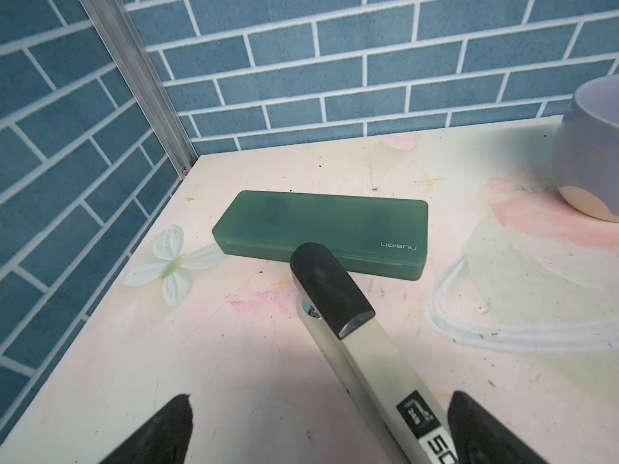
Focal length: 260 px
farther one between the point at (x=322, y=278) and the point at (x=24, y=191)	The point at (x=24, y=191)
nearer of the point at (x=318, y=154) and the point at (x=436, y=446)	The point at (x=436, y=446)
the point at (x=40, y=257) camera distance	27 centimetres
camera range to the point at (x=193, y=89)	41 centimetres
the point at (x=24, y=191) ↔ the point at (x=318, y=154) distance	32 centimetres
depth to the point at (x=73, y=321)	29 centimetres
